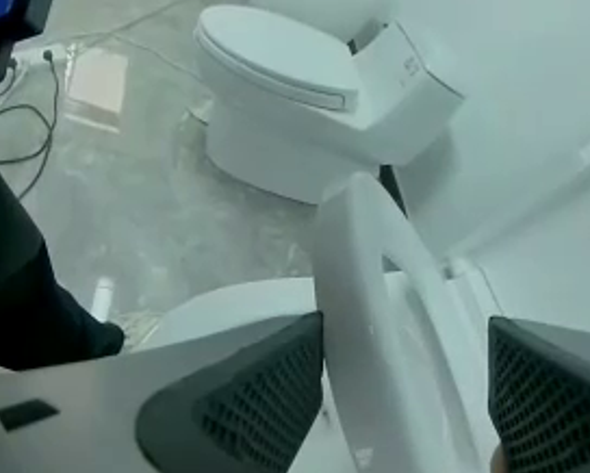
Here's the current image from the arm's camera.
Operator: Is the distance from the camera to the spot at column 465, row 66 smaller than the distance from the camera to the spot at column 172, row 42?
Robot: Yes.
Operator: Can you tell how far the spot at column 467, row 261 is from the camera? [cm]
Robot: Roughly 52.2cm.
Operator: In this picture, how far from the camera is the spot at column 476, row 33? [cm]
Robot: Roughly 87.7cm.
